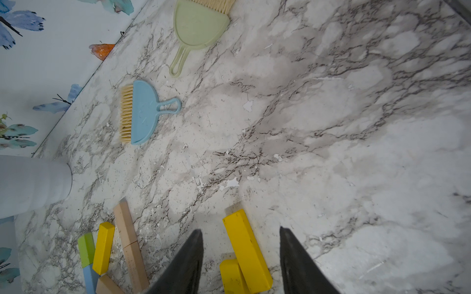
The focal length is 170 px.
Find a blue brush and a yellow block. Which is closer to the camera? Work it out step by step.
Blue brush: pixel (141, 105), depth ≈ 32.5 cm
Yellow block: pixel (252, 263), depth ≈ 20.9 cm
Depths: 20.9 < 32.5
Answer: yellow block
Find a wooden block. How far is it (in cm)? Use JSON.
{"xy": [123, 219], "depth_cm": 31.5}
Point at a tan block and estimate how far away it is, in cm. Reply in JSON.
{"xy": [103, 283], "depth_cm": 33.0}
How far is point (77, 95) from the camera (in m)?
0.479
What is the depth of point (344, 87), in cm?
19.3
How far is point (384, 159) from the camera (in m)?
0.174
